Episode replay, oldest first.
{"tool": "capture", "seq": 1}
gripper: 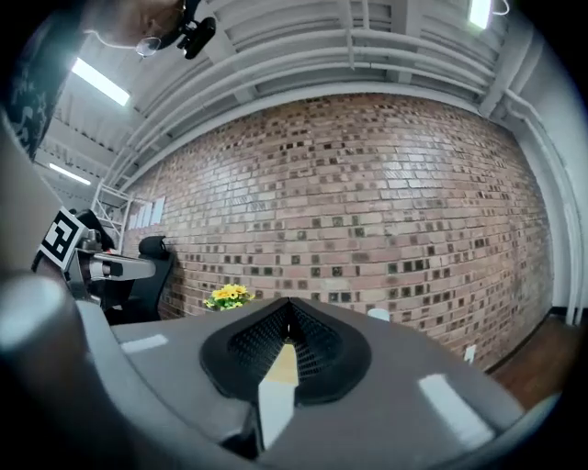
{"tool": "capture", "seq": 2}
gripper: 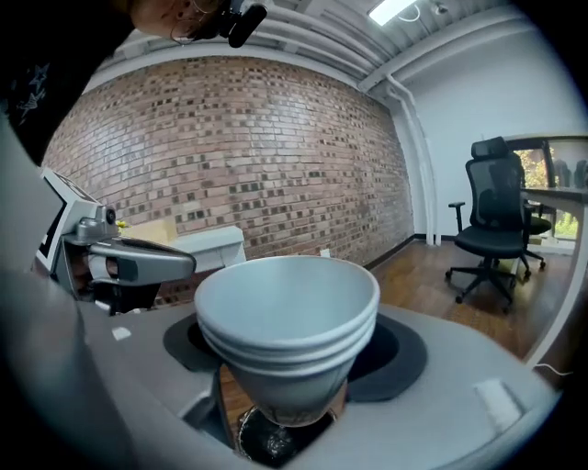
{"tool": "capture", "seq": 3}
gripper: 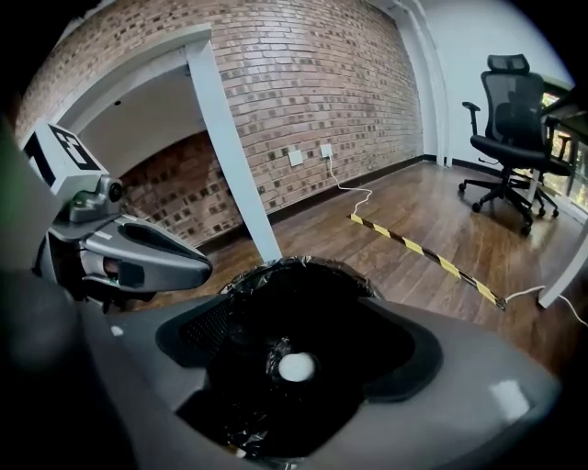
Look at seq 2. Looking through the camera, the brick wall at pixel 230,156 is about 77.5 centimeters away.
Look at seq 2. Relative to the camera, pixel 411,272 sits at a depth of 109.3 centimeters.
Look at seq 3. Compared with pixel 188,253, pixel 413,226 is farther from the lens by 46.5 centimeters.
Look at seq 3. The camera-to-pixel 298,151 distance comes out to 81.1 centimeters.
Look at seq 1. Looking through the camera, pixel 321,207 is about 67.0 centimeters away.
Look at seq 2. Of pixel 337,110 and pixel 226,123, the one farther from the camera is pixel 337,110.
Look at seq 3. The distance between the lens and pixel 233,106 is 56.3 centimeters.
